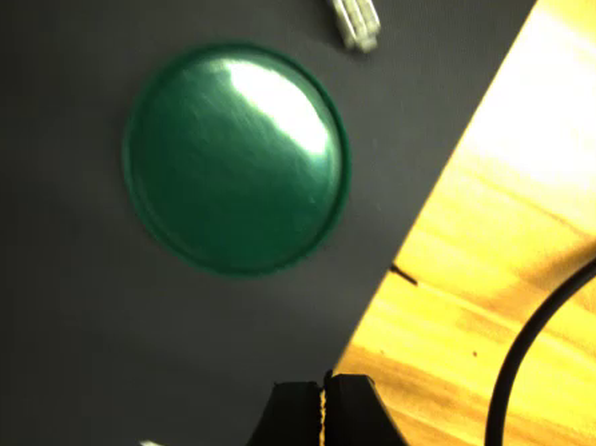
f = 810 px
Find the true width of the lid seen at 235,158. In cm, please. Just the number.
8.0
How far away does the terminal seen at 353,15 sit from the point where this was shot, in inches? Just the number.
10.5
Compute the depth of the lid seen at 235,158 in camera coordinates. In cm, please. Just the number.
28.7
